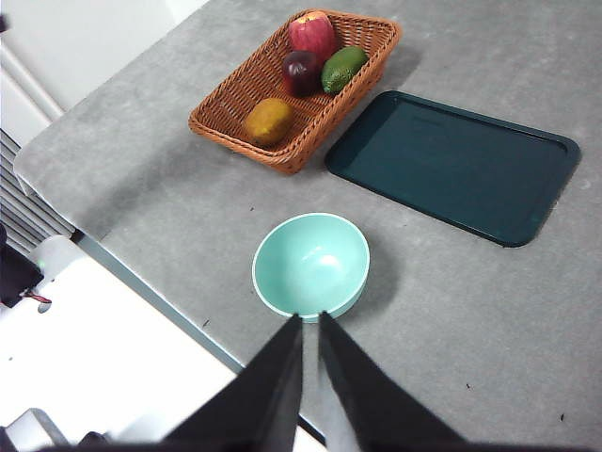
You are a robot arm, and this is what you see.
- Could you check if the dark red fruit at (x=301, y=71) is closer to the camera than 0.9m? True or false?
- true
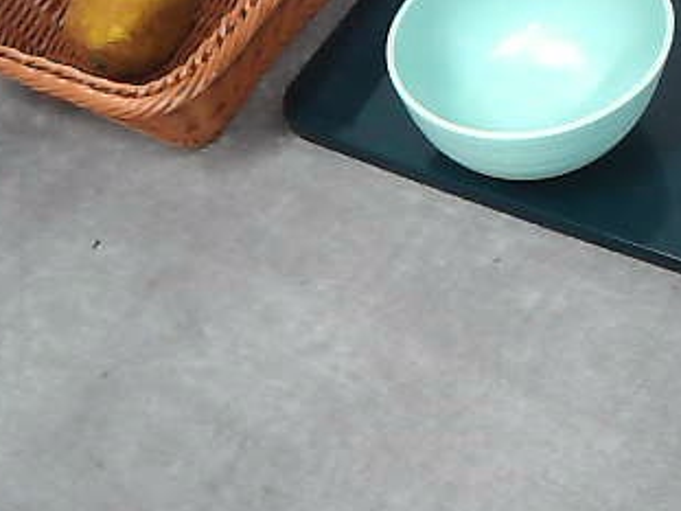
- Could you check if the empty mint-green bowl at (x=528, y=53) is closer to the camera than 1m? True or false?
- true
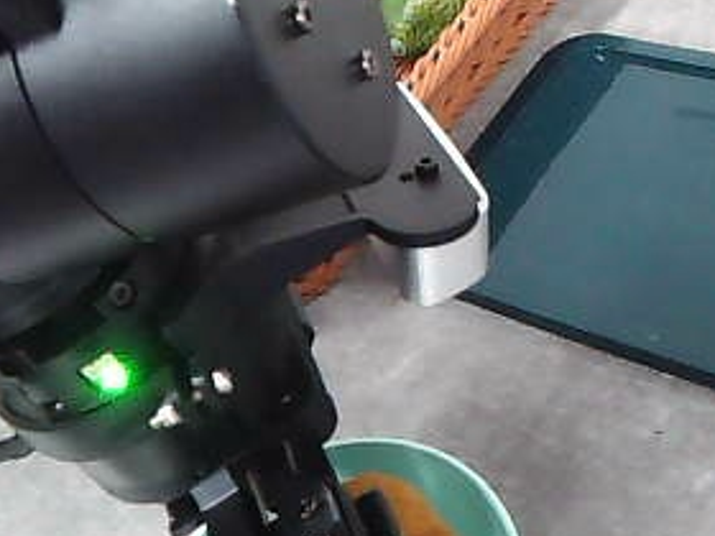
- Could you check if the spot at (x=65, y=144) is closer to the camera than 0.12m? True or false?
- false
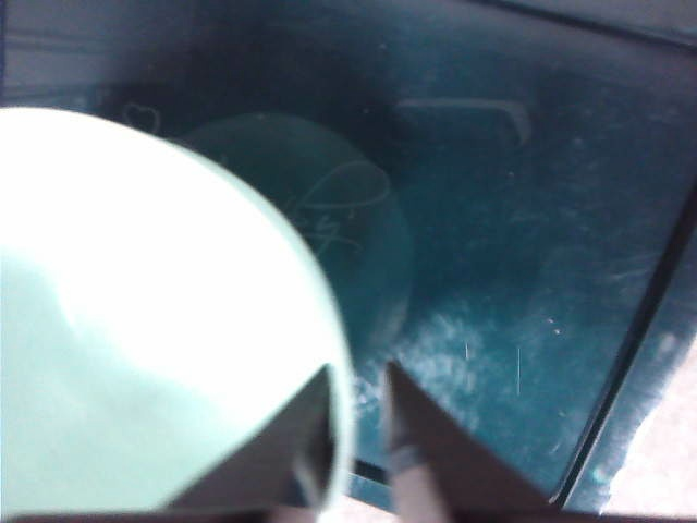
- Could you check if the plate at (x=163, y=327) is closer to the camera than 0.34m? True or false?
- true
